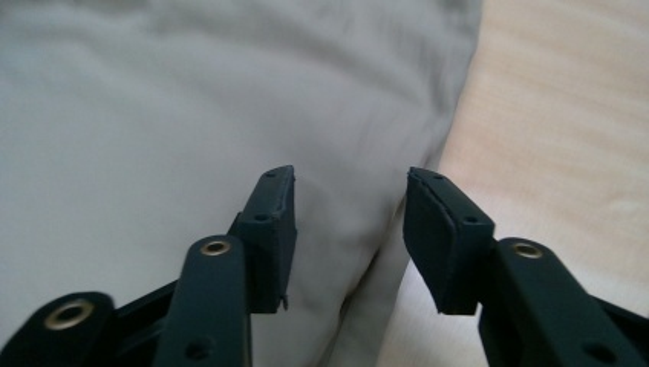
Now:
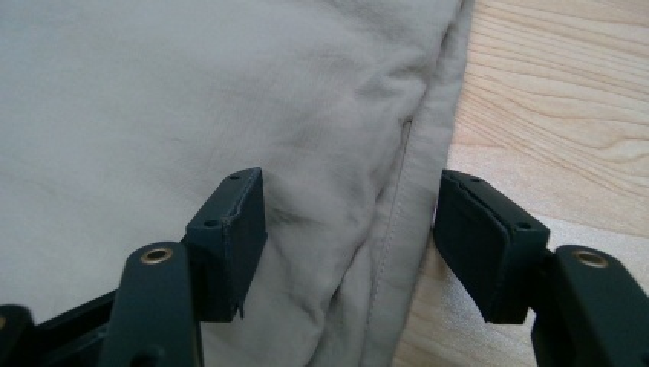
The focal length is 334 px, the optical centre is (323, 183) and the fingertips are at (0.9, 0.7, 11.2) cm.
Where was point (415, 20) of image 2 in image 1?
[435, 76]
